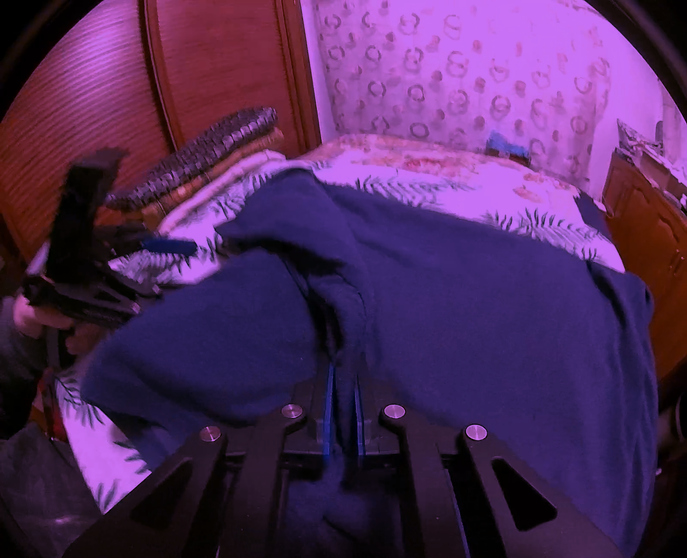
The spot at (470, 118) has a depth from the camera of 150 cm.
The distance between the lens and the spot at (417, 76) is 145 cm.
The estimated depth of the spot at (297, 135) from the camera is 126 cm.
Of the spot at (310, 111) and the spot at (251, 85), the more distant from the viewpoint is the spot at (310, 111).
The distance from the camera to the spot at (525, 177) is 100 cm.
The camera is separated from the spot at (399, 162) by 114 cm.
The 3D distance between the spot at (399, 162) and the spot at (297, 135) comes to 58 cm.
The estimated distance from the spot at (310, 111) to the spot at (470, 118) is 120 cm.
